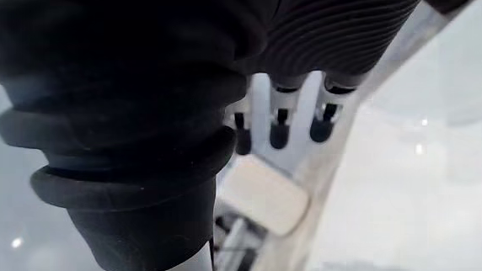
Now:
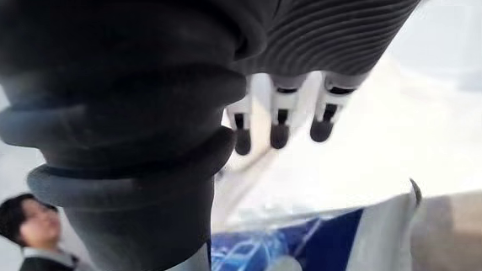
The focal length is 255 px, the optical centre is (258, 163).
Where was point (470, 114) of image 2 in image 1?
[466, 145]
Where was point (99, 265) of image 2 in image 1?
on the gripper
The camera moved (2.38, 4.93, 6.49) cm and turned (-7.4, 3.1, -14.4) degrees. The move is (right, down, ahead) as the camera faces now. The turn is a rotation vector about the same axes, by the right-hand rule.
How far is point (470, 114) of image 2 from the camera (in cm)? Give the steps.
Same point in image 1: (466, 145)
Lens distortion: small
Without the rotation = (466, 145) rotated by (7.4, -3.1, 14.4) degrees = (447, 162)
Shift in y = 162 - 114 = 48 px
Pixels from centre = 162 - 163 = -1 px
Depth = (focal length * move down - pixels from centre * move ahead) / shift = (255 * 4.93 - (-1) * 6.49) / 48 = (1257.15 - (-6.49)) / 48 = 1263.64 / 48 = 26.3 cm
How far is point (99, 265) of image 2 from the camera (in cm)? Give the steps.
Same point in image 1: it moves with the camera, so can't triangulate
Depth by eye: about 6.9 cm
